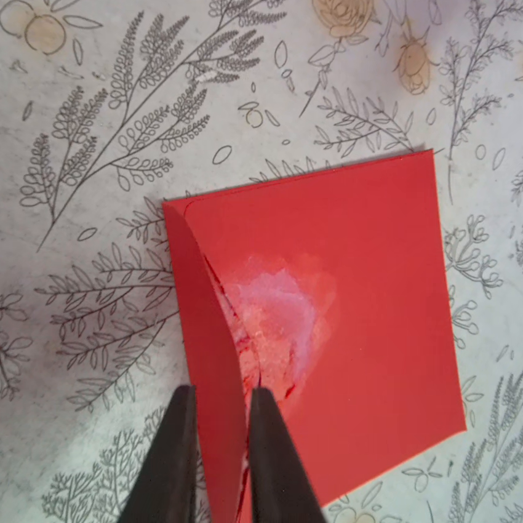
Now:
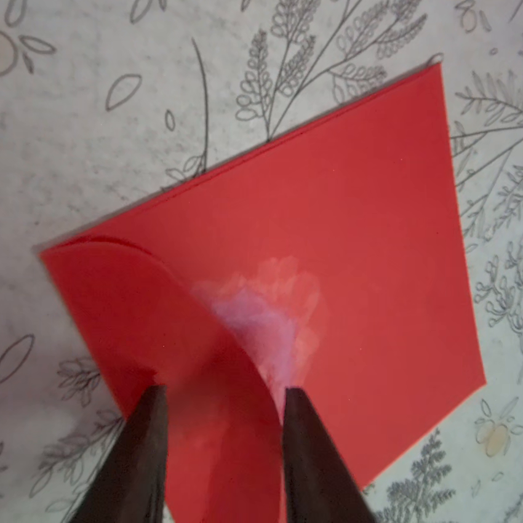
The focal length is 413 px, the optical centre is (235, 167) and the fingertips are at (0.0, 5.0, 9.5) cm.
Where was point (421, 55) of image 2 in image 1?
[208, 147]
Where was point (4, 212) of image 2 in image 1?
out of view
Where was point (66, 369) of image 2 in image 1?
out of view
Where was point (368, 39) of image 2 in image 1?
[150, 137]
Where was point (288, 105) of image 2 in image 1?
[72, 193]
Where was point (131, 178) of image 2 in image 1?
out of view
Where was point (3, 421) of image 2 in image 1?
out of view
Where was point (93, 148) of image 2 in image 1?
out of view
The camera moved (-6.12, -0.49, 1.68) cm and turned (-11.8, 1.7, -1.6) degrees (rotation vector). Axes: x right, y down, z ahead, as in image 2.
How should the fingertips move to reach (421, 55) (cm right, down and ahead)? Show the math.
Match in image 1: (208, 147)
Lens distortion: small
Corrected for the turn = (208, 147) rotated by (11.8, -1.7, 1.6) degrees = (196, 59)
Disparity in x = 196 - 421 = -225 px
Pixels from centre = 196 - 235 = -39 px
Depth = (focal length × move right - pixels from centre × move ahead) / disparity = (413 × (-6.12) - (-39) × 1.68) / (-225) = (-2527.56 - (-65.52)) / (-225) = -2462.04 / (-225) = 10.9 cm
Right of the camera ≈ 4.9 cm
Down from the camera ≈ -2.8 cm
From the fingertips = (right, down, depth) - fingertips = (4.9, -2.8, 10.9) - (0.0, 5.0, 9.5) = (4.9, -7.8, 1.4) cm
Between the fingers? no
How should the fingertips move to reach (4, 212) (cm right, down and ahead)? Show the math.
Match in image 1: out of view, so can't triangulate
Depth by eye ≈ 7.7 cm
Right of the camera = (x - centre x) × depth / focal length = (4 - 235) × 7.7 / 413 = -4.3 cm
Down from the camera = (y - centre y) × depth / focal length = (212 - 167) × 7.7 / 413 = 0.8 cm
From the fingertips = (right, down, depth) - fingertips = (-4.3, 0.8, 7.7) - (0.0, 5.0, 9.5) = (-4.3, -4.2, -1.8) cm
Between the fingers? no
